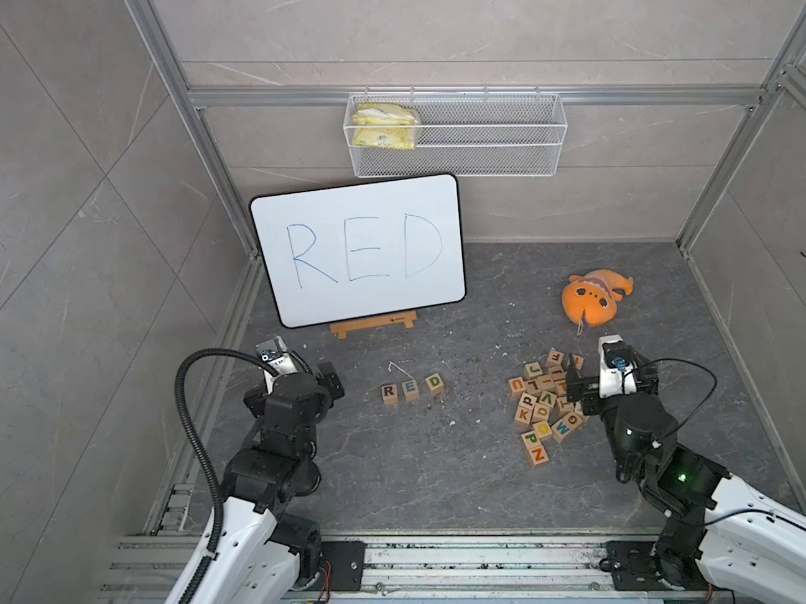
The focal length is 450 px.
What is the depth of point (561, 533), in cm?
79.6
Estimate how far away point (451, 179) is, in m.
0.930
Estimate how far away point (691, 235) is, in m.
1.229
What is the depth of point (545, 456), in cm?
84.4
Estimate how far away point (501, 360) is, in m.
1.008
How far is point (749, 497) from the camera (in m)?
0.538
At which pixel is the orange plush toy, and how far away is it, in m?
(591, 299), 1.009 m
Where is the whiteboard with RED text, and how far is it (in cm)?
(331, 254), 94.6 cm
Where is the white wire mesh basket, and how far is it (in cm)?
(522, 141), 90.1 cm
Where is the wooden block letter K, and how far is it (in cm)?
(523, 417), 89.0 cm
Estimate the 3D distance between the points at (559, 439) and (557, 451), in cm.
2.4
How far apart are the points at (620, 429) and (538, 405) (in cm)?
33.2
